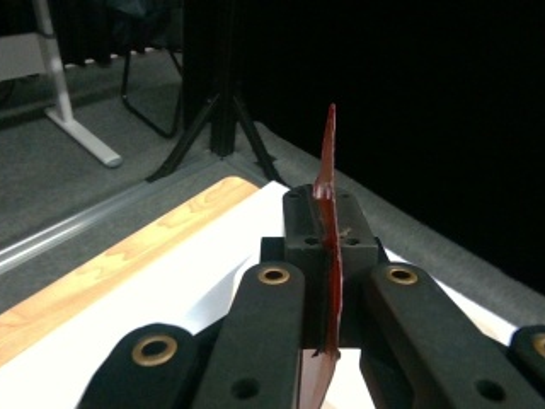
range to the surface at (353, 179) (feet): 5.1
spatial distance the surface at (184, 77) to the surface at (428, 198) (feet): 3.3
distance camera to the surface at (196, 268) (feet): 1.5
